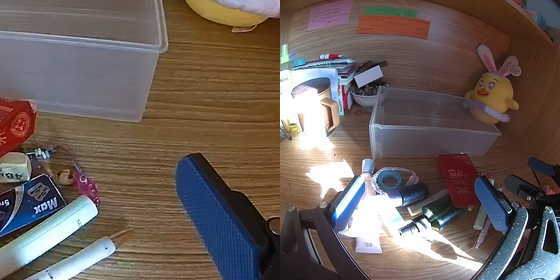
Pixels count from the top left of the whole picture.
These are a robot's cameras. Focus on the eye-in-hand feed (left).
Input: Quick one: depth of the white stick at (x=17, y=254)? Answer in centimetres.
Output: ~16.5 cm
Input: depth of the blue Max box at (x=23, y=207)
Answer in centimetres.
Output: ~18.7 cm
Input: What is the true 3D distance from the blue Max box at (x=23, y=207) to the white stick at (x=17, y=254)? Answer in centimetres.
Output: ~3.3 cm
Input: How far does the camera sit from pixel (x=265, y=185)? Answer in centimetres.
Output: ~22.8 cm
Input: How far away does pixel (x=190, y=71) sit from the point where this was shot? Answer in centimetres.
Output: ~29.1 cm
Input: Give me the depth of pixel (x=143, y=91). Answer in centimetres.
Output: ~22.0 cm
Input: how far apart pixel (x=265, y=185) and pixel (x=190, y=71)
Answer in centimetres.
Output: ~12.4 cm
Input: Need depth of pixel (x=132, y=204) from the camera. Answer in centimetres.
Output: ~20.8 cm
